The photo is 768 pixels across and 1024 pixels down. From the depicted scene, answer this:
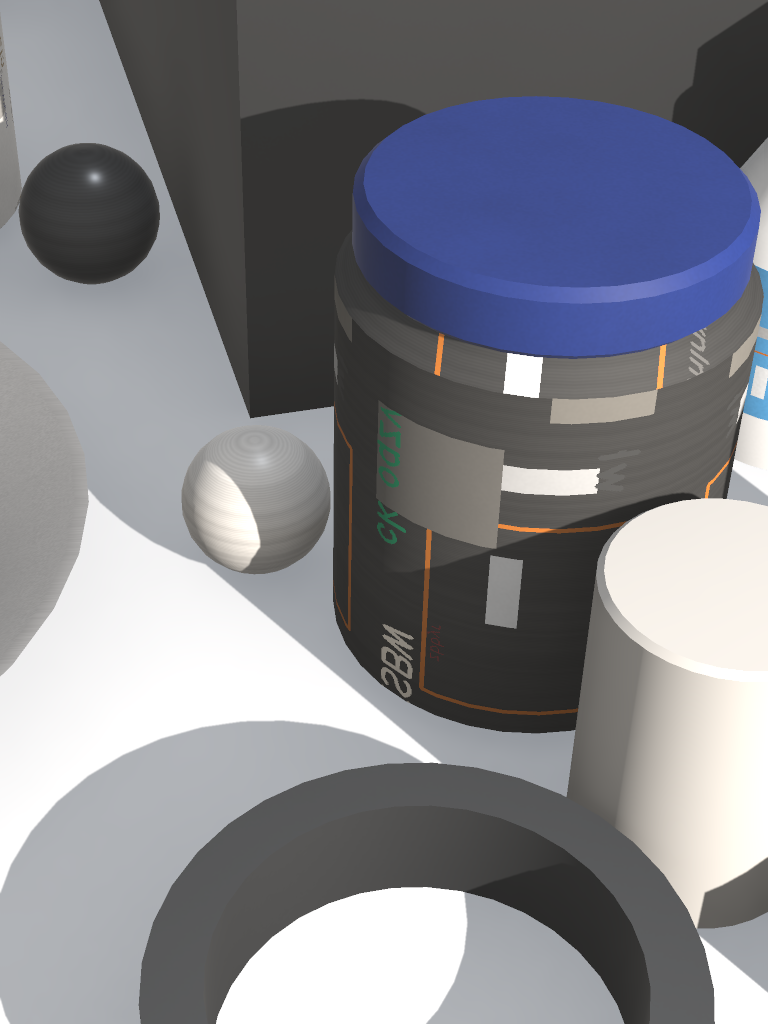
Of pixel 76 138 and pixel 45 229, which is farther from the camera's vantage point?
pixel 76 138

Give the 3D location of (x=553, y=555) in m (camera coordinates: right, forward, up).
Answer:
(0.033, 0.336, -0.008)

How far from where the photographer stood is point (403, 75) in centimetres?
41.0

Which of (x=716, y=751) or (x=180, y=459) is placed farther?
(x=180, y=459)

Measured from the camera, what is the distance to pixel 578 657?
0.35m

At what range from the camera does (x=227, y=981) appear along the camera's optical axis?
0.32 metres

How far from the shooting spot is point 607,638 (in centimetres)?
30.8

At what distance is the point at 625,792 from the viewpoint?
32.1 cm

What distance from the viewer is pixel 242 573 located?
16.26 inches

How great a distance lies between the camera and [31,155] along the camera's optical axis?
568 millimetres

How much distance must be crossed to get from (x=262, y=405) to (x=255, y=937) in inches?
6.71

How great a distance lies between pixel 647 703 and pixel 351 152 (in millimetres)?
174

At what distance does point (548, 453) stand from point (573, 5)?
0.14m

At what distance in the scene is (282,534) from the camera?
39.3 cm

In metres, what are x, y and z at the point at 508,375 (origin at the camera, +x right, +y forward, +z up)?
(0.022, 0.313, 0.024)

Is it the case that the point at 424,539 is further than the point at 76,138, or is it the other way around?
the point at 76,138

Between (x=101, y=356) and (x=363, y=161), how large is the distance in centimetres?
16.1
